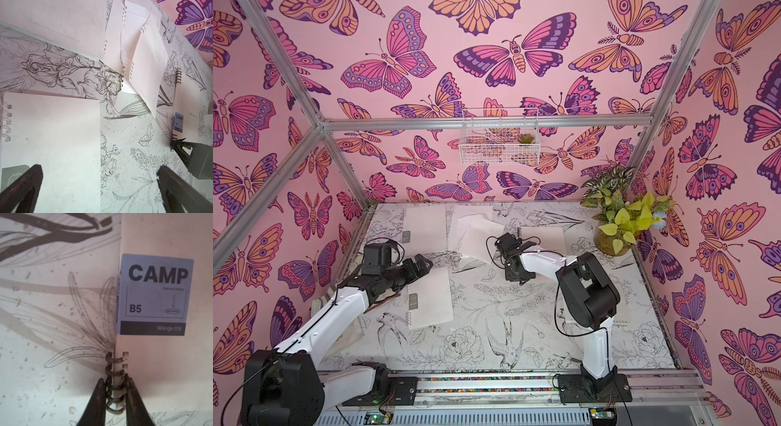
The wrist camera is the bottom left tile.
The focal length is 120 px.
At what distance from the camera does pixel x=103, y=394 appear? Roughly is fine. 8 centimeters
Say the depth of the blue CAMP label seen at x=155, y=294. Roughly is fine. 9 centimeters
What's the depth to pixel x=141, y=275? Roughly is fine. 9 centimeters
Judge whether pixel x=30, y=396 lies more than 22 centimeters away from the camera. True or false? false
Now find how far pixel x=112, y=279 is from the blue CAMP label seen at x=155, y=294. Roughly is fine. 4 centimeters
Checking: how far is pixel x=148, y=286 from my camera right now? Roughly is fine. 9 centimeters
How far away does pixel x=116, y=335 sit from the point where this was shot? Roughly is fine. 10 centimeters
